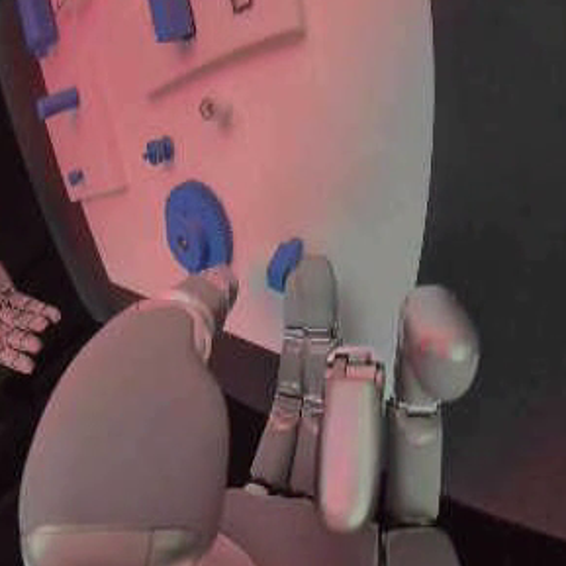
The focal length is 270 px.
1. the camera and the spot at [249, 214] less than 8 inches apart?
yes
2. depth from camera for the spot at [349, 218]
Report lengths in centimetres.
13.2 centimetres
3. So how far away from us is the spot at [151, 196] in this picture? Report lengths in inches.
8.1 inches
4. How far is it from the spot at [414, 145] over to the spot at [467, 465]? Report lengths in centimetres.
16.6 centimetres
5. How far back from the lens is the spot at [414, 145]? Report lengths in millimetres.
103 millimetres
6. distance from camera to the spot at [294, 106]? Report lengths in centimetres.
12.2 centimetres
